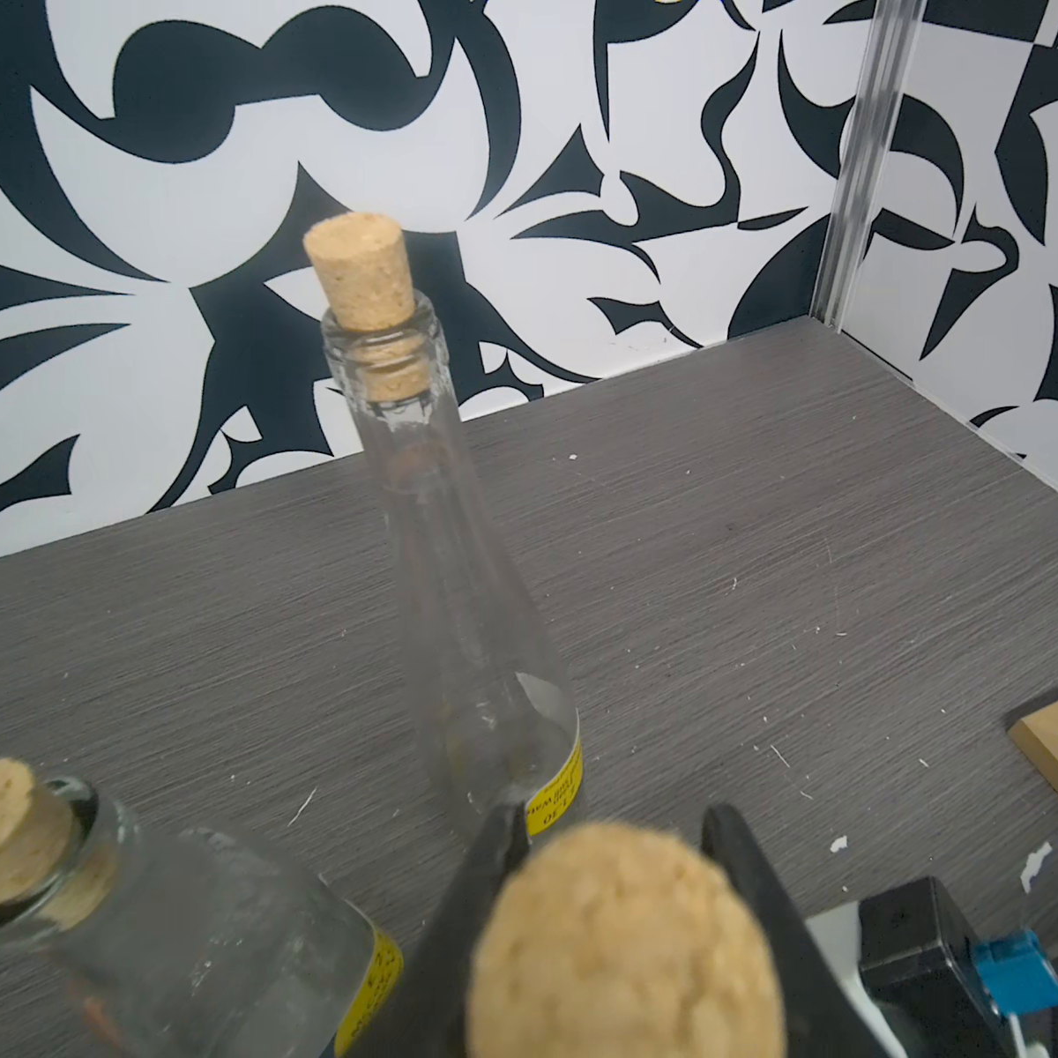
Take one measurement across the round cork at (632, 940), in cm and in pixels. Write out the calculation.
Real span ≈ 3.1 cm
Edge pixels: (480, 940), (764, 940)
Apparent span = 764 - 480 = 284 px
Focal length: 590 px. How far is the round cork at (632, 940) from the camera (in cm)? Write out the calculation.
Depth = focal length · real span / apparent span = 590 · 3.1 / 284 = 6.4 cm
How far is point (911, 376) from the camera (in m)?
0.742
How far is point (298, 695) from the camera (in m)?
0.431
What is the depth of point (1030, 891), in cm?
33.8
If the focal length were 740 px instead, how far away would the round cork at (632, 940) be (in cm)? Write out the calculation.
Depth = focal length · real span / apparent span = 740 · 3.1 / 284 = 8.1 cm
